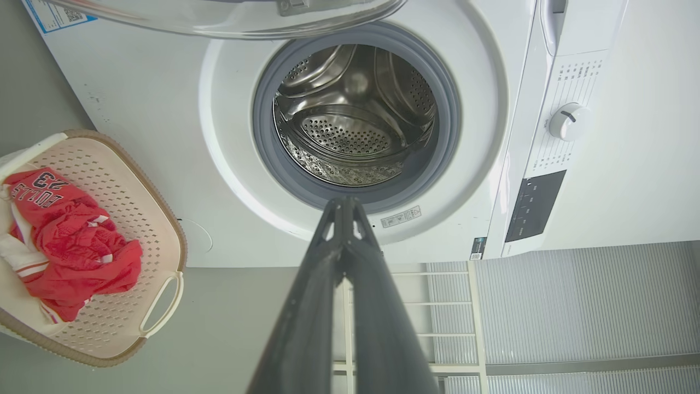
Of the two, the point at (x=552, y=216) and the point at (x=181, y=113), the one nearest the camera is the point at (x=181, y=113).
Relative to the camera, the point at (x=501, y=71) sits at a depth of 15 inches.
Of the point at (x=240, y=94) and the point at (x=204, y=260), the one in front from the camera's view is the point at (x=240, y=94).
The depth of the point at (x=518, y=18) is 13 inches.
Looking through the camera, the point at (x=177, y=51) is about 15 inches away.
